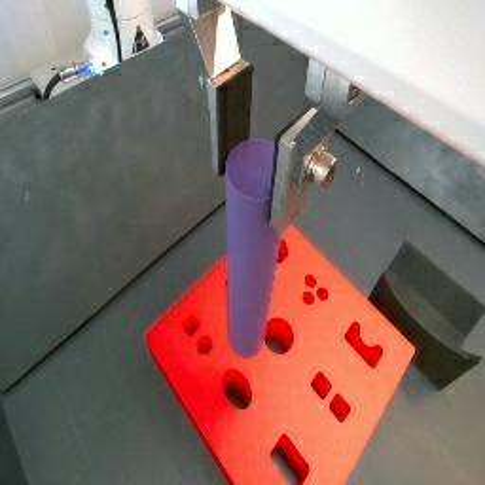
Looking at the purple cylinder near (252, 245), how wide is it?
1.2in.

